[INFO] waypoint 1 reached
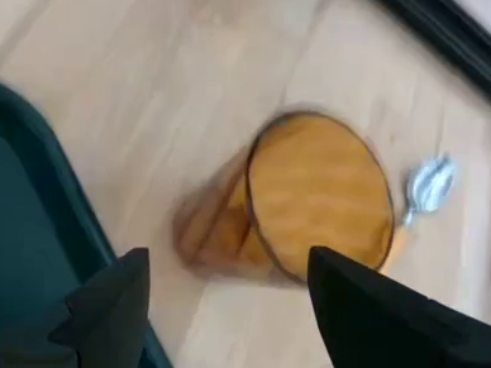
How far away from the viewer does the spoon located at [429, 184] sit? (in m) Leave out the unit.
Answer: 0.392
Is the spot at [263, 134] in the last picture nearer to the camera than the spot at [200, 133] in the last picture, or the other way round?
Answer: spot at [263, 134] in the last picture
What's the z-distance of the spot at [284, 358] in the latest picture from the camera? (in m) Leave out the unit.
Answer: 0.284
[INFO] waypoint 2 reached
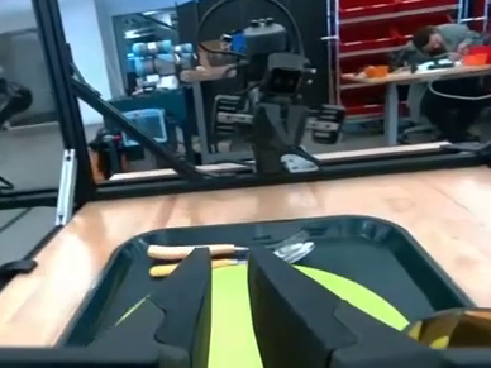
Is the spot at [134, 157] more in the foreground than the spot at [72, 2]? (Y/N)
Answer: Y
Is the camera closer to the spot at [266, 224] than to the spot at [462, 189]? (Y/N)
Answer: Y
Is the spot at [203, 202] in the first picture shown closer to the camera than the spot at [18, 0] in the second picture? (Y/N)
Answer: Y
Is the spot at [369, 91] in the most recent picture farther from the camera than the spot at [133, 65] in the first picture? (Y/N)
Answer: Y
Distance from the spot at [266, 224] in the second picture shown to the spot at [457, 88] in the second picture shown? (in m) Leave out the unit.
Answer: 3.209
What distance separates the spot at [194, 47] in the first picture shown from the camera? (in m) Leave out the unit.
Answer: 0.315
